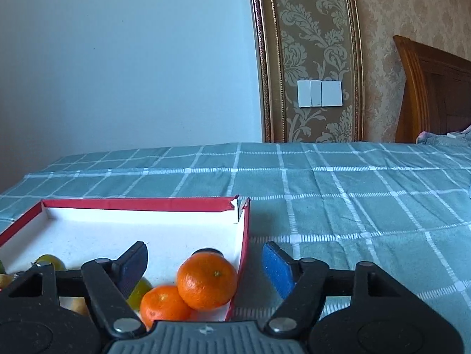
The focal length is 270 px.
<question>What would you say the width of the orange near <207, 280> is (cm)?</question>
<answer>4</answer>
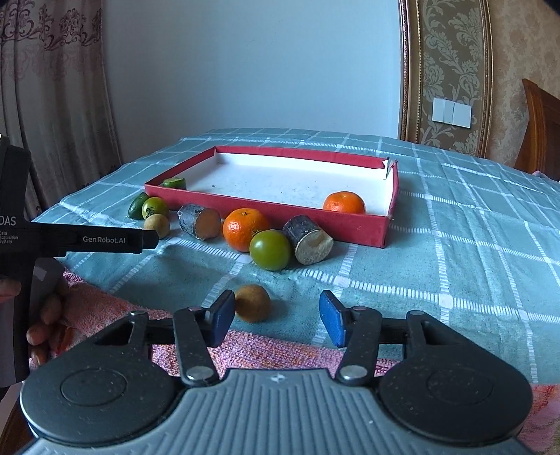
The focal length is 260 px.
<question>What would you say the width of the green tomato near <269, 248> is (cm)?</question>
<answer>3</answer>
